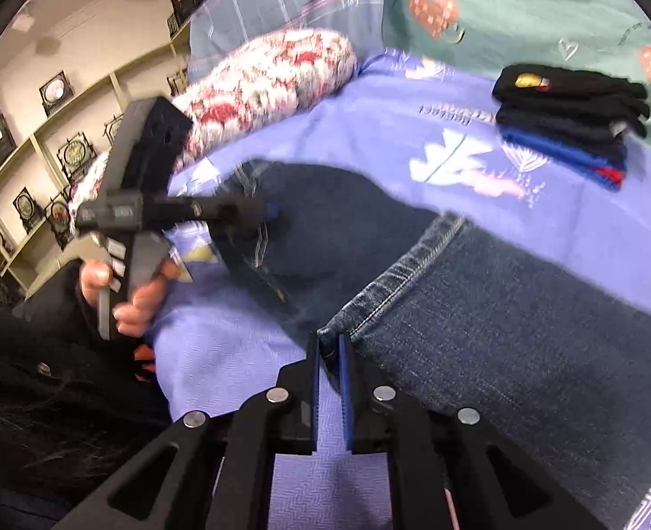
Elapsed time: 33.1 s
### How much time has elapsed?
33.1 s

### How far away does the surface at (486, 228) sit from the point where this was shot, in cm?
25.2 cm.

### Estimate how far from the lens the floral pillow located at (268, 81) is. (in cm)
56.1 cm.

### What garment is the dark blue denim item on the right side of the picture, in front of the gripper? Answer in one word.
Jeans

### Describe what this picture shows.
A gripper reaches toward dark blue jeans on a purple patterned bed cover, while a person at the left holds another gripper device and a stack of folded clothes sits at the upper right.

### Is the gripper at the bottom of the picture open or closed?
Slightly open

